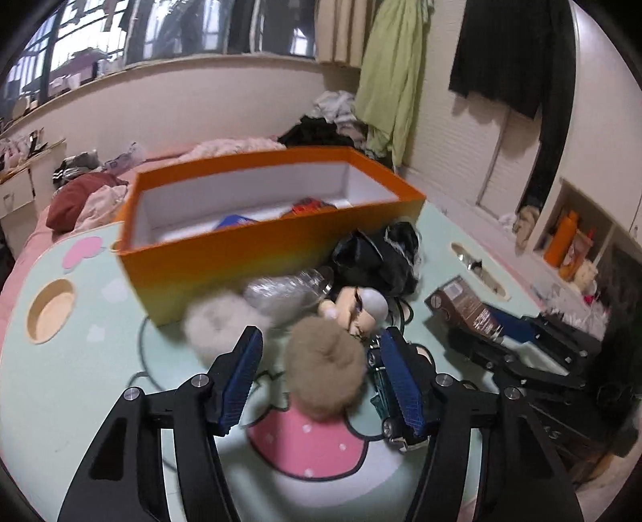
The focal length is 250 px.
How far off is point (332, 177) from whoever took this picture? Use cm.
26.8
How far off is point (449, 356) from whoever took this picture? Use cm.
16.3
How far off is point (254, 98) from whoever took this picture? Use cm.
109.7
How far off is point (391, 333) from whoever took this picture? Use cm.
10.3
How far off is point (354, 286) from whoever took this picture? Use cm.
15.7
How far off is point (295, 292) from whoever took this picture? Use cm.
14.6
